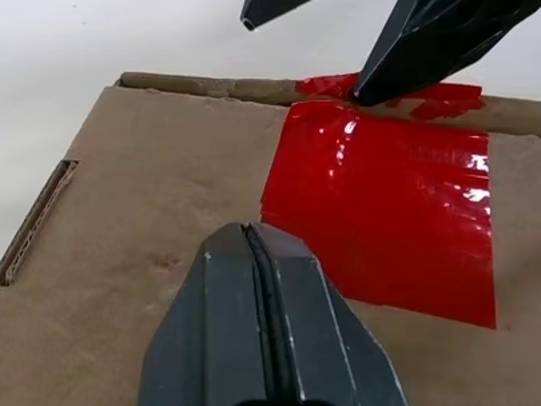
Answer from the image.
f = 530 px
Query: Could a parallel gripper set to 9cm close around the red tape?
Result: yes
